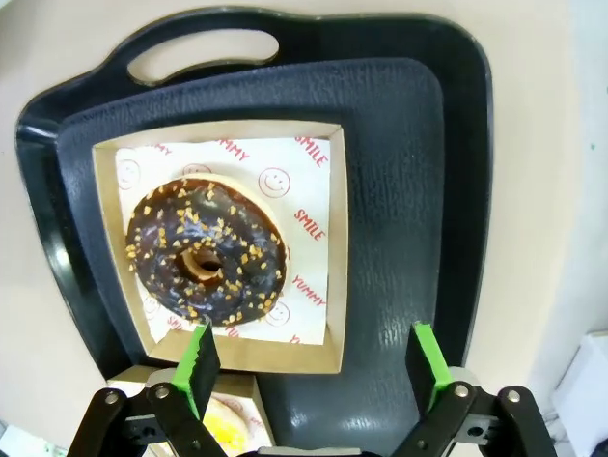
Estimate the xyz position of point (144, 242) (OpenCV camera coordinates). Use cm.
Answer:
(-8.6, 0.7, 17.6)

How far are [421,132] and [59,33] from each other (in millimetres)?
244

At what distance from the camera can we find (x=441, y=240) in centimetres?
20.0

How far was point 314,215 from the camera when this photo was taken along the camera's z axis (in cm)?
18.1

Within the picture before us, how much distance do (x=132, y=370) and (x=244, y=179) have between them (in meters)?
0.201

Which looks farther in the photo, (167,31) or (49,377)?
(49,377)

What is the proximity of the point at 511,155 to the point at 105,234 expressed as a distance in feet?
0.885

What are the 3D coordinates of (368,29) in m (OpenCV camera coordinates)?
(0.030, -0.093, 0.143)

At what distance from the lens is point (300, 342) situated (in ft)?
0.710

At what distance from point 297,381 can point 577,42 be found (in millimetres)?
310

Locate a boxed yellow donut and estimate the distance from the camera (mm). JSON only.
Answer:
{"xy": [228, 417], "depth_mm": 242}

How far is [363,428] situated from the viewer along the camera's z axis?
0.276 metres

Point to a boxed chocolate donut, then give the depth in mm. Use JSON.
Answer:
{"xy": [206, 252], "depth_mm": 180}

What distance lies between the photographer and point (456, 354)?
0.689 ft

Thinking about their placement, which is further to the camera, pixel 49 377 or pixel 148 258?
pixel 49 377

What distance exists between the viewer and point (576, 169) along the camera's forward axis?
175 millimetres

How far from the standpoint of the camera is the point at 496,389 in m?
0.253

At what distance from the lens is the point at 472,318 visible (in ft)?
0.623

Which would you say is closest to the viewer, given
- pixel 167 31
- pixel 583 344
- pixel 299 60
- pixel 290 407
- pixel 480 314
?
pixel 167 31
